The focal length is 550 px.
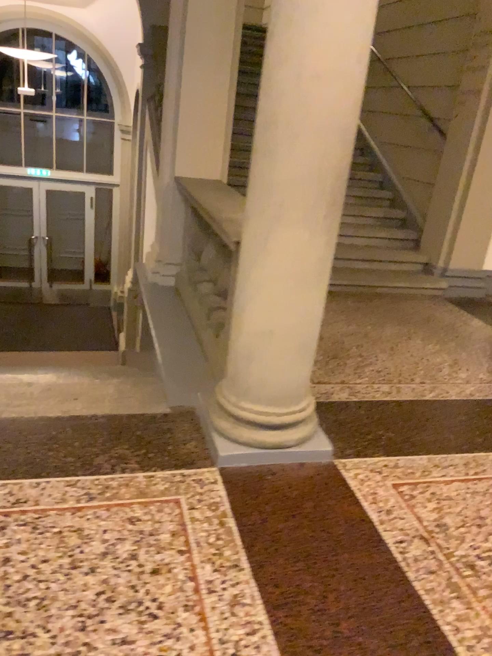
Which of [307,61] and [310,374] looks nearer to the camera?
[307,61]

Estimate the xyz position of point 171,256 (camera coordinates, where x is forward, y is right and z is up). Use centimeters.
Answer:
(455, -61, 54)

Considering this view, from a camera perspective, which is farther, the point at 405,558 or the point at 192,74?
the point at 192,74

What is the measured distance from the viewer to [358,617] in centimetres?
167

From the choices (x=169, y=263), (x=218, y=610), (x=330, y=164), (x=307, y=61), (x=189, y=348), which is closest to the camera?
(x=218, y=610)

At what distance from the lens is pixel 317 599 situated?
5.63 ft

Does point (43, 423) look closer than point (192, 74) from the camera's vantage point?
Yes

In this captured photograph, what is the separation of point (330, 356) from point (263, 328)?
1.36 metres

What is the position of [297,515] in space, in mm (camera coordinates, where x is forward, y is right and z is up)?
(2070, 198, -736)

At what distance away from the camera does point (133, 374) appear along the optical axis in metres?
3.05

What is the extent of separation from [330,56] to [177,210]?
2704 mm

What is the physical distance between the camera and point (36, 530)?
184 cm

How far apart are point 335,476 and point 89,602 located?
1.11 m

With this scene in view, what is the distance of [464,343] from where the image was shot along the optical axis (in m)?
4.05

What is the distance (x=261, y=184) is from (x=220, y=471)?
117 cm

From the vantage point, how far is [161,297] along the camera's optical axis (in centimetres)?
422

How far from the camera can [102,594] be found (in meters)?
1.64

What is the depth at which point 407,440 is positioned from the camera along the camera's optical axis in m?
2.66

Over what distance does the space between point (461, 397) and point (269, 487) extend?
155 centimetres

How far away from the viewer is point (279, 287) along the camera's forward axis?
7.08ft

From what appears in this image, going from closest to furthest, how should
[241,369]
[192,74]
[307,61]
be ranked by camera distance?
[307,61] < [241,369] < [192,74]

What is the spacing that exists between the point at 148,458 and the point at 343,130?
4.95 ft

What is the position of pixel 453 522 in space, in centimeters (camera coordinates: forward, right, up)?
(212, 81, -78)
